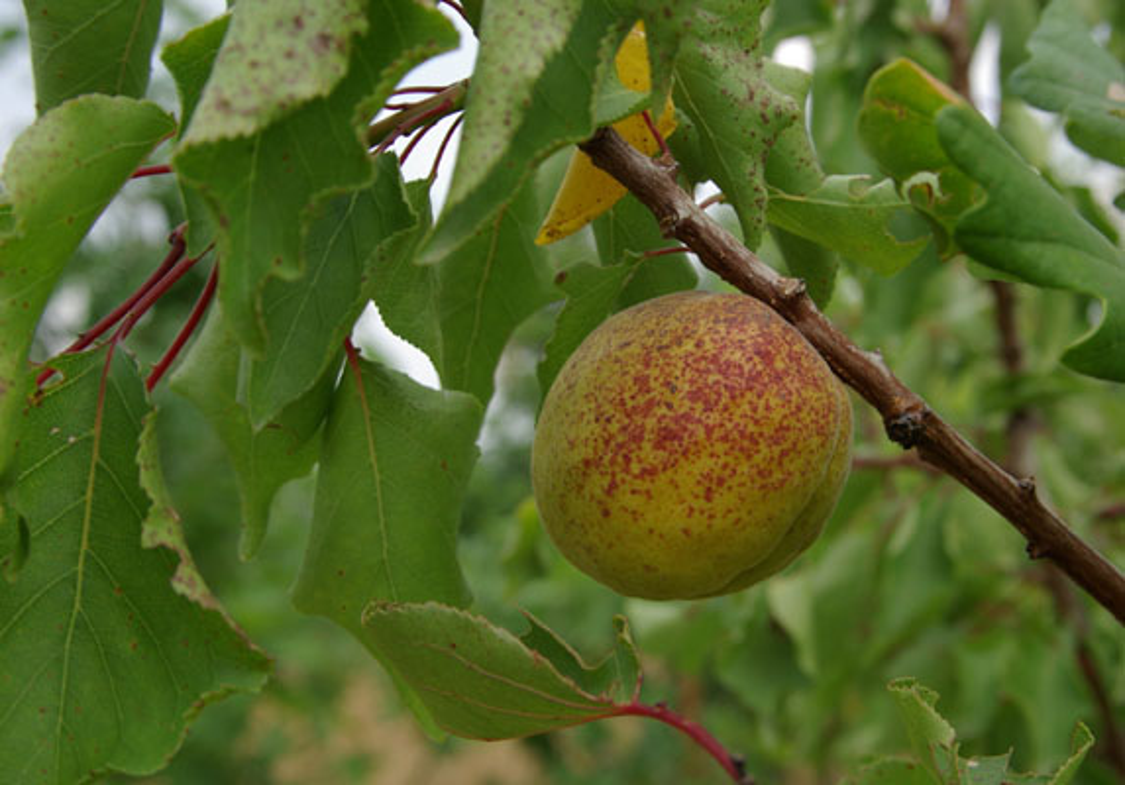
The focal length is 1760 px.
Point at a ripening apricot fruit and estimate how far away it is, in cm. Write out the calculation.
Position in the image: (690, 446)
Edge pixels: (548, 532), (827, 367)
Size in the image = sqrt((827 - 548)^2 + (532 - 367)^2) = 324 px
Actual size: about 4.5 cm
Depth = focal length * actual size / size in the image = 1760 * 4.5 / 324 = 24.4 cm
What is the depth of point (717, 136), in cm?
24.7
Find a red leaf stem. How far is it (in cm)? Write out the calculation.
Position in the image: (126, 305)
Edge pixels: (36, 385), (185, 228)
Size in the image = sqrt((185 - 36)^2 + (385 - 228)^2) = 216 px
Actual size: about 3.2 cm
Depth = focal length * actual size / size in the image = 1760 * 3.2 / 216 = 26.1 cm
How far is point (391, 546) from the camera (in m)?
0.263
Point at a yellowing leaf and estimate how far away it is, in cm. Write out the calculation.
Position in the image: (582, 169)
Edge pixels: (546, 244), (642, 26)
Size in the image = sqrt((642 - 546)^2 + (244 - 26)^2) = 238 px
Actual size: about 3.7 cm
Depth = focal length * actual size / size in the image = 1760 * 3.7 / 238 = 27.4 cm
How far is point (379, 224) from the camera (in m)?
0.246
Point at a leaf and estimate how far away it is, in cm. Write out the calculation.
Position in the image: (497, 672)
Edge pixels: (364, 632), (631, 697)
Size in the image = sqrt((631 - 364)^2 + (697 - 632)^2) = 275 px
Actual size: about 3.7 cm
Depth = focal length * actual size / size in the image = 1760 * 3.7 / 275 = 23.7 cm
